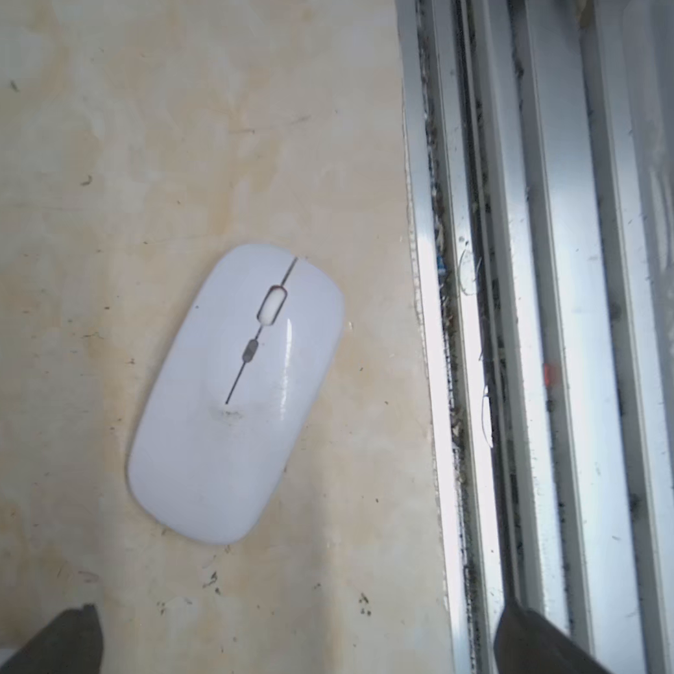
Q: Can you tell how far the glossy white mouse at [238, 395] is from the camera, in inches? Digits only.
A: 6.8
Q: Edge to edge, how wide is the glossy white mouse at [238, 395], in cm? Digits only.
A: 5.9
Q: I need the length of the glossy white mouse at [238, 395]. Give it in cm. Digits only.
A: 11.3
